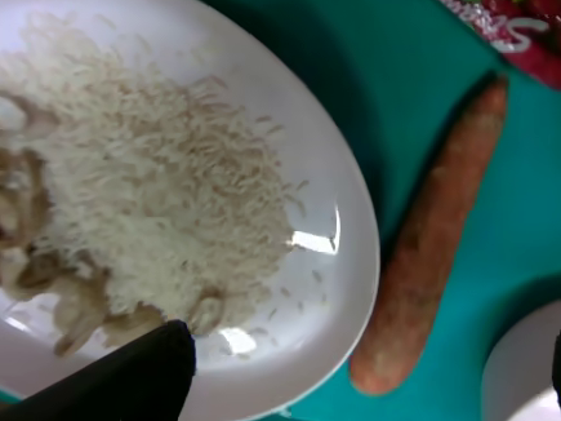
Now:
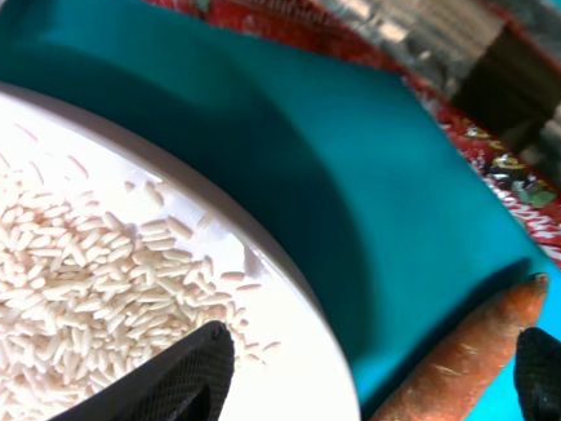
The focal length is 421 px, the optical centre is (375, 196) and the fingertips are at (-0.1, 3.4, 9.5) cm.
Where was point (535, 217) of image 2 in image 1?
[478, 14]
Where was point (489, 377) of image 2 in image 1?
[474, 168]
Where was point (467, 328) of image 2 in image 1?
[453, 135]
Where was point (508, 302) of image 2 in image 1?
[480, 103]
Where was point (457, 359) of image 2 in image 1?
[448, 159]
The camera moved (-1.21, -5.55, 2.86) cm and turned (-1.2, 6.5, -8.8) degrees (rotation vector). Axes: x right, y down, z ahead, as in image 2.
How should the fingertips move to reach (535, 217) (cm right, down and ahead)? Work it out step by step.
Same point in image 1: (478, 14)
Lens distortion: small
With the camera's turn undone = (478, 14) rotated by (1.2, -6.5, 8.8) degrees = (456, 22)
Shift in y = 22 - 217 = -195 px
Pixels from centre = 22 - 196 = -174 px
Depth = (focal length * move down - pixels from centre * move ahead) / shift = (421 * (-5.55) - (-174) * 2.86) / (-195) = (-2336.55 - (-497.64)) / (-195) = -1838.91 / (-195) = 9.4 cm
Right of the camera = (x - centre x) * depth / focal length = (535 - 375) * 9.4 / 421 = 3.6 cm
Down from the camera = (y - centre y) * depth / focal length = (217 - 196) * 9.4 / 421 = 0.5 cm
Offset = (right, down, depth) - fingertips = (3.6, 0.5, 9.4) - (-0.1, 3.4, 9.5) = (3.7, -2.9, -0.1) cm
Between the fingers? no
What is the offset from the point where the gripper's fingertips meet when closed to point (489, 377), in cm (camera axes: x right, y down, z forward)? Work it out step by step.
Same point in image 1: (474, 168)
Lens distortion: small
With the camera's turn undone = (474, 168) rotated by (1.2, -6.5, 8.8) degrees = (429, 171)
Shift in y = 171 - 377 = -206 px
Pixels from centre = 171 - 196 = -25 px
Depth = (focal length * move down - pixels from centre * move ahead) / shift = (421 * (-5.55) - (-25) * 2.86) / (-206) = (-2336.55 - (-71.5)) / (-206) = -2265.05 / (-206) = 11.0 cm
Right of the camera = (x - centre x) * depth / focal length = (489 - 375) * 11.0 / 421 = 3.0 cm
Down from the camera = (y - centre y) * depth / focal length = (377 - 196) * 11.0 / 421 = 4.7 cm
Offset = (right, down, depth) - fingertips = (3.0, 4.7, 11.0) - (-0.1, 3.4, 9.5) = (3.1, 1.3, 1.5) cm
Between the fingers? no
